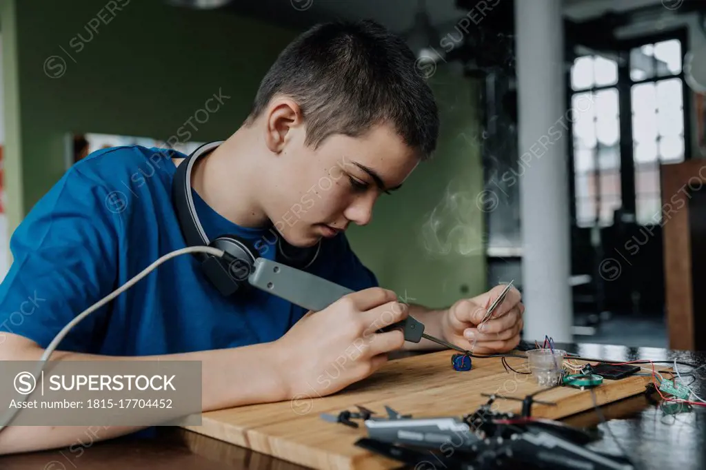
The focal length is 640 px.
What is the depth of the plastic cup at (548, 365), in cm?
92.8
